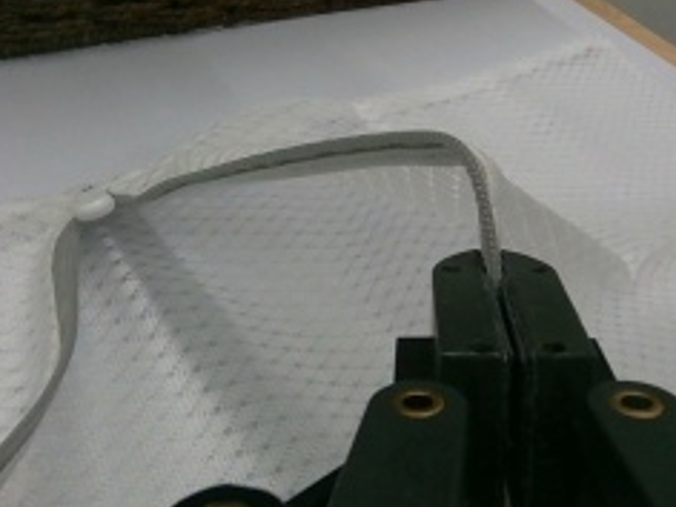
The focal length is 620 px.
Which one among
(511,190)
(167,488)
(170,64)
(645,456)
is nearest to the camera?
(645,456)

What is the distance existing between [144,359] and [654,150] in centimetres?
24.8

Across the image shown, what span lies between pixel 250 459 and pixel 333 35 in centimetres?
22.2

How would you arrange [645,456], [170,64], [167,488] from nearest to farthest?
[645,456] < [167,488] < [170,64]

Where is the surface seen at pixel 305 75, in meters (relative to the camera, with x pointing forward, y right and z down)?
(0.281, -0.013, -0.078)

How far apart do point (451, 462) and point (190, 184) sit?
172 millimetres

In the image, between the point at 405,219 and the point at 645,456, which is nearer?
the point at 645,456

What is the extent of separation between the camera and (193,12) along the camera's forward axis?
0.28m

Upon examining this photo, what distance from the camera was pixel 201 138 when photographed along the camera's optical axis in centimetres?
23.8

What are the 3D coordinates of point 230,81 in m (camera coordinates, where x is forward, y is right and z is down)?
(0.269, -0.043, -0.071)

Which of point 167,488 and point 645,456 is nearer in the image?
point 645,456

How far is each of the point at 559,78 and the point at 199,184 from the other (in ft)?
0.67

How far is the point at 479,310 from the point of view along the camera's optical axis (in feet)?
0.29

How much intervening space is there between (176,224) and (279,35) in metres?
0.14

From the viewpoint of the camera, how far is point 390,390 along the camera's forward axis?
75 mm

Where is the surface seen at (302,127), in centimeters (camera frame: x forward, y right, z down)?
(25.3, -1.3, -5.0)

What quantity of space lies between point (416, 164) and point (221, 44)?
0.11 m

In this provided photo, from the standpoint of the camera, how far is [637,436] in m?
0.06

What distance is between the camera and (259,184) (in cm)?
22.2

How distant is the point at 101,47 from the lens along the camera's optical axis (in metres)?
0.27

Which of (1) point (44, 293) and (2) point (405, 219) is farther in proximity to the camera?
(2) point (405, 219)

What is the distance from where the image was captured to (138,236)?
7.91 inches

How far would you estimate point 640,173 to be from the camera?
0.27 m
